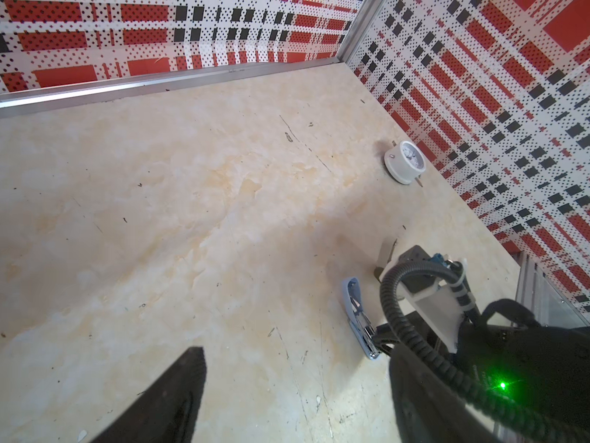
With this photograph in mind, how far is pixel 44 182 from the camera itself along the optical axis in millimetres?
273

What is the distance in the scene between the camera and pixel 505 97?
0.579 metres

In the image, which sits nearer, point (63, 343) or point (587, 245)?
point (63, 343)

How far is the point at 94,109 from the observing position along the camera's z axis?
1.094 feet

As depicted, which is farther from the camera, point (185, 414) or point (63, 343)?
point (63, 343)

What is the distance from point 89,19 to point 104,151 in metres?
0.166

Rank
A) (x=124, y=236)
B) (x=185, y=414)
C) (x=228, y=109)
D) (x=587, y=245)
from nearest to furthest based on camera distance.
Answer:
(x=185, y=414)
(x=124, y=236)
(x=228, y=109)
(x=587, y=245)

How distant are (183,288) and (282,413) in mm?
169

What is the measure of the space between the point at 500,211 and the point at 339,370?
658mm

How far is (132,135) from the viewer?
34.1 cm

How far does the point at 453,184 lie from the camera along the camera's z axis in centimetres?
72.7

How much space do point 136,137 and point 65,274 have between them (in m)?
0.182

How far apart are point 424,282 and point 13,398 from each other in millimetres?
359

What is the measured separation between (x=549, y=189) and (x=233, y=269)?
0.760m

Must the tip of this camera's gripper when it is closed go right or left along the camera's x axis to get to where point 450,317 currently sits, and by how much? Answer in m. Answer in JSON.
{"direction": "right", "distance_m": 0.152}

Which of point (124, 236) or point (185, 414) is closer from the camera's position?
point (185, 414)

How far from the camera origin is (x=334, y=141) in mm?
529

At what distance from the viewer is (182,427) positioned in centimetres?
8.3

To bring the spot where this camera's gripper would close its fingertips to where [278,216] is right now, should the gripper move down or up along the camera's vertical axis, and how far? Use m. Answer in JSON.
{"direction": "up", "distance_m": 0.057}

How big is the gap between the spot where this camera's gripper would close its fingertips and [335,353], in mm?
265

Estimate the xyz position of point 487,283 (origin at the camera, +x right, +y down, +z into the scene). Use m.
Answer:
(0.423, 0.126, 0.544)

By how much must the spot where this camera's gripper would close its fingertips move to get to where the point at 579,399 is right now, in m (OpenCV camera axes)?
(0.161, 0.045, 0.046)

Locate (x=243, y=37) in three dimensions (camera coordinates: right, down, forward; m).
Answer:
(-0.106, -0.353, 0.508)

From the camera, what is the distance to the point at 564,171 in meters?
0.566

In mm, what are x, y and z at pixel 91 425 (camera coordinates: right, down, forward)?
(-171, 159, 212)

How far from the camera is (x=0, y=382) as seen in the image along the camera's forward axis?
202mm

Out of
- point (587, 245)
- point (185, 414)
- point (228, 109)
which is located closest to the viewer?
point (185, 414)
